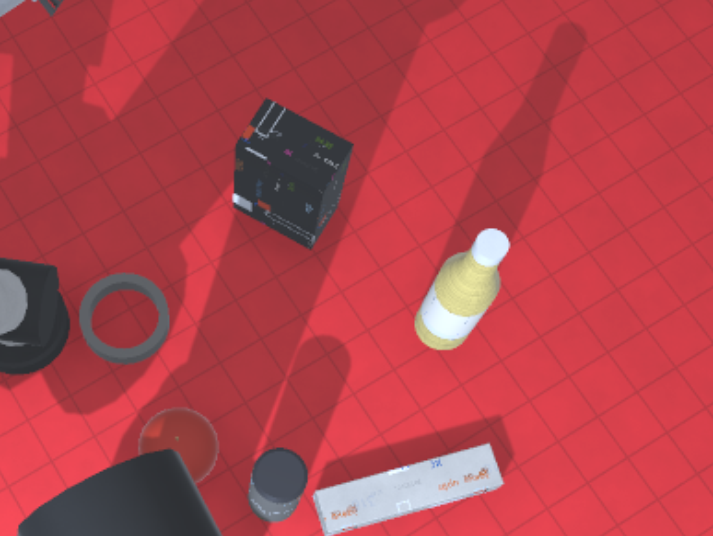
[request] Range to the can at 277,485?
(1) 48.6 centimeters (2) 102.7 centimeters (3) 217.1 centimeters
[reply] 2
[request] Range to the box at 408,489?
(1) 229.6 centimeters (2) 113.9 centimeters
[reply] 2
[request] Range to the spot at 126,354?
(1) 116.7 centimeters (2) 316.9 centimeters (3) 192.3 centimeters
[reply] 1
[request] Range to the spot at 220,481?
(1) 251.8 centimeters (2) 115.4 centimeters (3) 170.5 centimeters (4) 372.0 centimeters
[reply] 2
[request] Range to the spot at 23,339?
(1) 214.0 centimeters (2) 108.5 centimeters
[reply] 2
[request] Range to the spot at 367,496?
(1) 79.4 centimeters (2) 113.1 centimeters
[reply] 2
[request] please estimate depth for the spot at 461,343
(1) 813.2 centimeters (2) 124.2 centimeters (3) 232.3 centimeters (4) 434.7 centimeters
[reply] 2
